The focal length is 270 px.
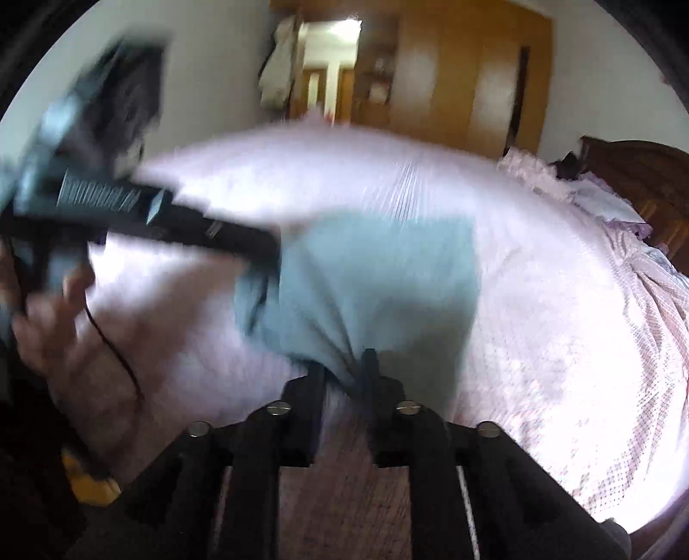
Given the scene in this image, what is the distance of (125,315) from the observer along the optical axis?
18.8cm

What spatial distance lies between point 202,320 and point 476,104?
134.34 inches

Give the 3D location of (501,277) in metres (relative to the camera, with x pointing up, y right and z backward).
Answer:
(0.017, 0.198, -0.292)

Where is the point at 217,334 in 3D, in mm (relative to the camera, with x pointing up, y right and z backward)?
(-34, -99, -191)

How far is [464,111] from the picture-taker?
233.5cm

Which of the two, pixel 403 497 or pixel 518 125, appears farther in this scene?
pixel 518 125

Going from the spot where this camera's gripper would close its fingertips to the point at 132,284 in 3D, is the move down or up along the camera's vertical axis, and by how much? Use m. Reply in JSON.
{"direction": "up", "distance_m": 0.043}

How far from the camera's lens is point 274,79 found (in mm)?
2223

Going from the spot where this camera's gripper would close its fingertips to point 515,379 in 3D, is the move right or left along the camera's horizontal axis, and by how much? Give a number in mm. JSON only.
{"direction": "right", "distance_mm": 143}

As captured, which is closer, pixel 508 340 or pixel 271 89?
pixel 508 340

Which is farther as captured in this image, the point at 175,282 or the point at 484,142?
the point at 484,142

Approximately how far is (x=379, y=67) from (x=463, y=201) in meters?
3.242

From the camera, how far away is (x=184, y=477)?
43mm

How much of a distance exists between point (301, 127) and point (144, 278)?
1.363m

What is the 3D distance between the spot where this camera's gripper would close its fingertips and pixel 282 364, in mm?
67

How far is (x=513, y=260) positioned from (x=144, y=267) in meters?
0.482

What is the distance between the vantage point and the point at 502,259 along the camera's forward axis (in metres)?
0.329

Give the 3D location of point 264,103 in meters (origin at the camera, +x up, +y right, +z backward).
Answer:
(2.200, -0.928, -2.463)

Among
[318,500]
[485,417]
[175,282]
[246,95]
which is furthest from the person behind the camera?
[246,95]

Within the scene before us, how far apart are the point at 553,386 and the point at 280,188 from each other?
1.597 ft

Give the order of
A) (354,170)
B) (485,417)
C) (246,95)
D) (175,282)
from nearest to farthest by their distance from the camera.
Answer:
(485,417) → (175,282) → (354,170) → (246,95)

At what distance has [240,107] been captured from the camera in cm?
220.2

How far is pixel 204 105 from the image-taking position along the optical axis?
177.1 cm

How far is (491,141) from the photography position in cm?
241.6

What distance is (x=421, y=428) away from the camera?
62mm

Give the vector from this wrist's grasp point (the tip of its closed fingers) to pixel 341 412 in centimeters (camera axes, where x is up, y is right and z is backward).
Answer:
(-4.2, -0.2, -3.0)

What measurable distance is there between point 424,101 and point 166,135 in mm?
2729
